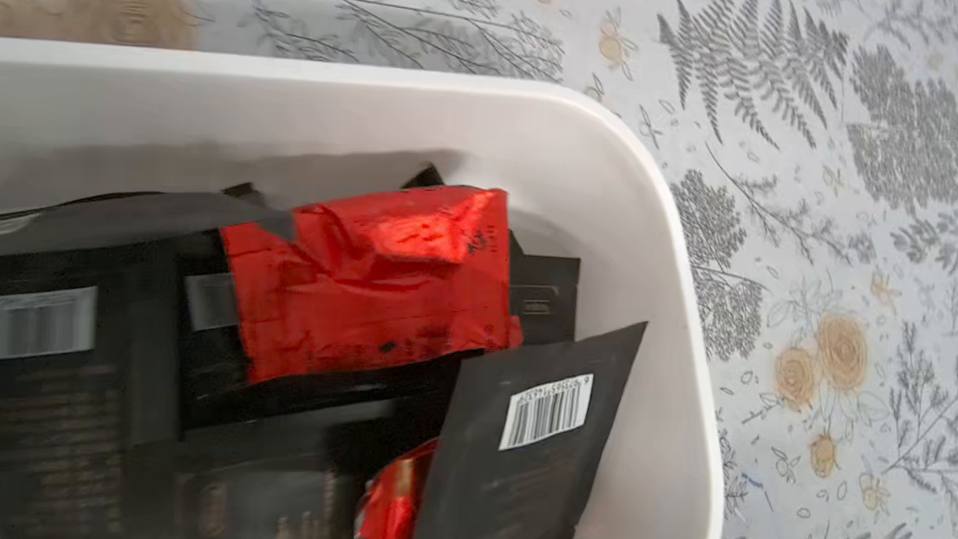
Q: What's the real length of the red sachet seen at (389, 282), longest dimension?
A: About 3.1 in, I think.
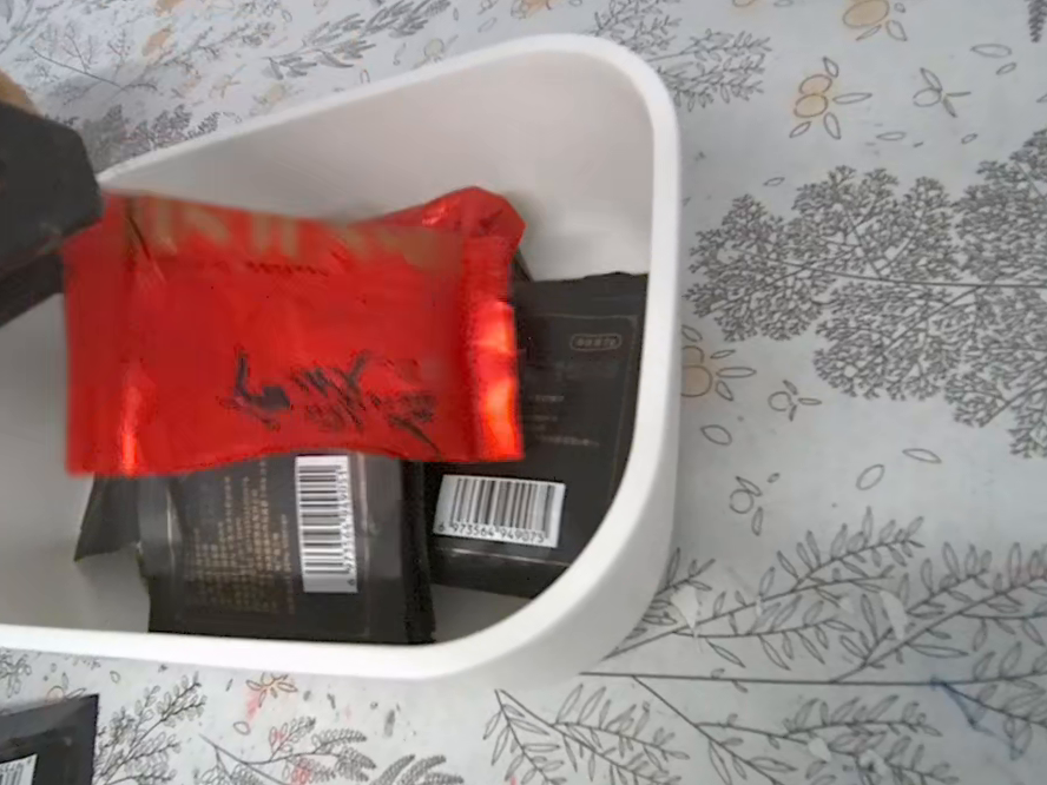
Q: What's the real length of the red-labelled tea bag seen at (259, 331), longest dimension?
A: About 4.1 in, I think.
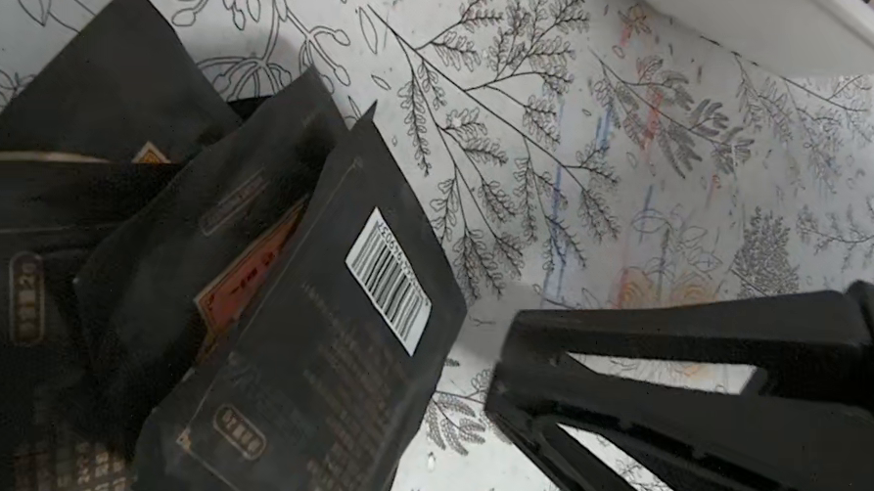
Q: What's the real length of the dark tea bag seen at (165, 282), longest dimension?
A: About 3.0 in, I think.
